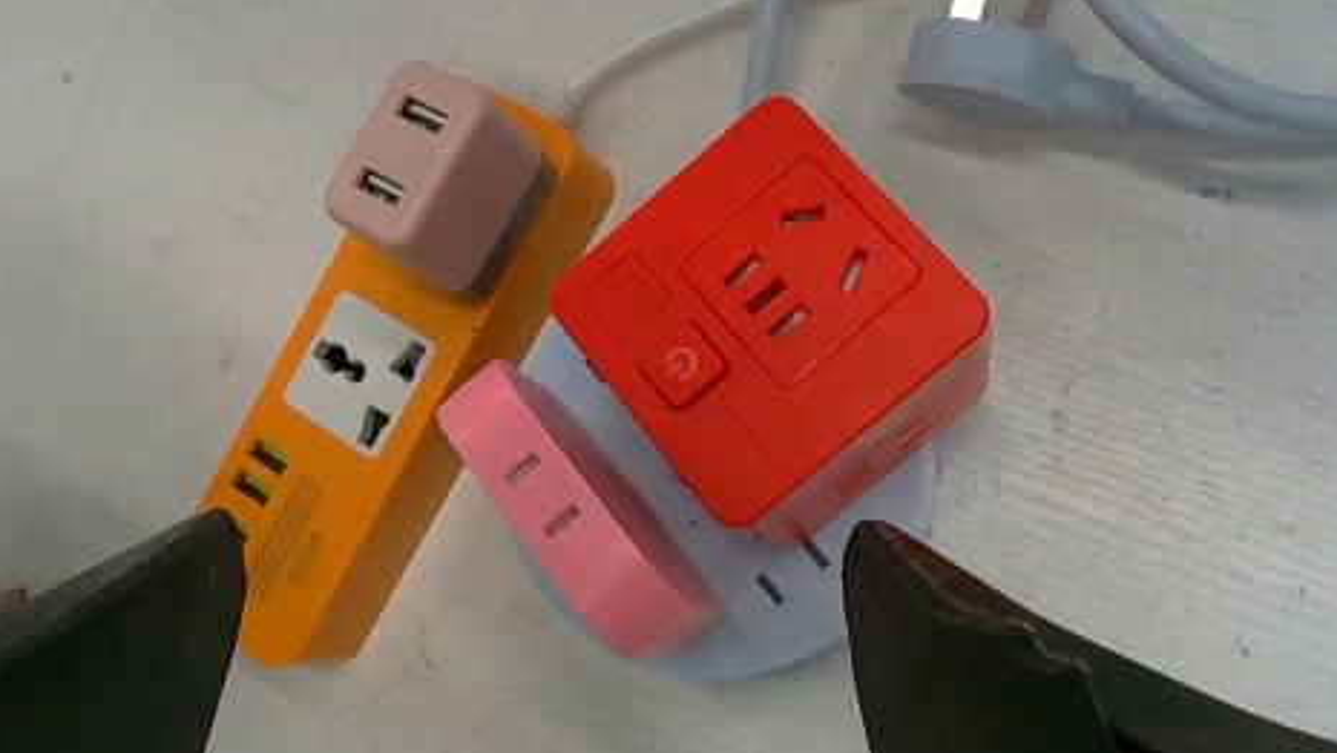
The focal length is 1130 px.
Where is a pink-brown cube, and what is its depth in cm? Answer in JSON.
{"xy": [429, 176], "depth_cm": 23.8}
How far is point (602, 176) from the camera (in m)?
0.299
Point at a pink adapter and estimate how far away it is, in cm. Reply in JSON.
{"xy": [573, 507], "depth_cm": 20.8}
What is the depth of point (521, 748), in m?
0.294
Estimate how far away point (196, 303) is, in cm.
35.1
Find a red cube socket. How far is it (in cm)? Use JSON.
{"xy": [774, 334], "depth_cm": 19.8}
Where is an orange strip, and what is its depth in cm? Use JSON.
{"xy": [372, 435], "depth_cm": 29.2}
